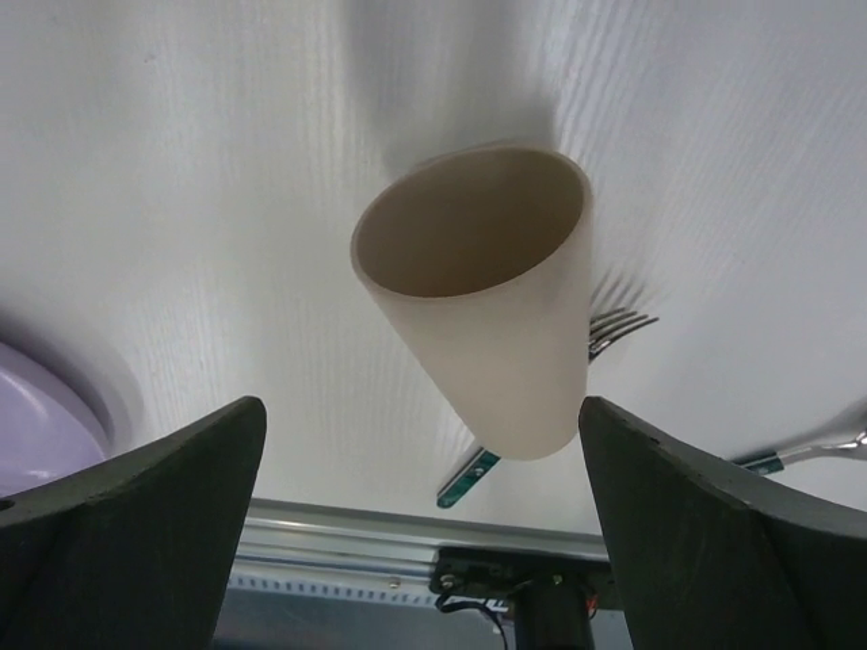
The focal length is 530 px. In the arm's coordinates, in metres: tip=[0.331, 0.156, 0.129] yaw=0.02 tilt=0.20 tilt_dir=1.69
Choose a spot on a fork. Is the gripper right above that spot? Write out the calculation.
Fork: pixel (615, 324)
Where the gripper would land: (427, 235)
Error right in the picture ≈ 0.098 m
Error up in the picture ≈ -0.059 m
Picture right, in the arm's axes = (cos(yaw), sin(yaw)) = (cos(0.02), sin(0.02)) = (1.000, 0.020)
Picture up, in the arm's axes = (-sin(yaw), cos(yaw)) = (-0.020, 1.000)
Move = error right * picture right + error up * picture up = 0.098 * (1.000, 0.020) + (-0.059) * (-0.020, 1.000) = (0.099, -0.057) m
Goal = tip + move = (0.331, 0.156) + (0.099, -0.057) = (0.430, 0.099) m
Distance to move = sqrt(0.099^2 + (-0.057)^2) = 0.114 m
Lined up (within 0.02 m)? 0.114 >= 0.02, so no
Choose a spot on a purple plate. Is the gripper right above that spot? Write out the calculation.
Purple plate: pixel (52, 436)
Where the gripper would land: (427, 235)
Error right in the picture ≈ -0.248 m
Error up in the picture ≈ -0.167 m
Picture right, in the arm's axes = (cos(yaw), sin(yaw)) = (cos(0.02), sin(0.02)) = (1.000, 0.020)
Picture up, in the arm's axes = (-sin(yaw), cos(yaw)) = (-0.020, 1.000)
Move = error right * picture right + error up * picture up = -0.248 * (1.000, 0.020) + (-0.167) * (-0.020, 1.000) = (-0.245, -0.172) m
Goal = tip + move = (0.331, 0.156) + (-0.245, -0.172) = (0.086, -0.016) m
Distance to move = sqrt((-0.245)^2 + (-0.172)^2) = 0.299 m
Lined up (within 0.02 m)? 0.299 >= 0.02, so no
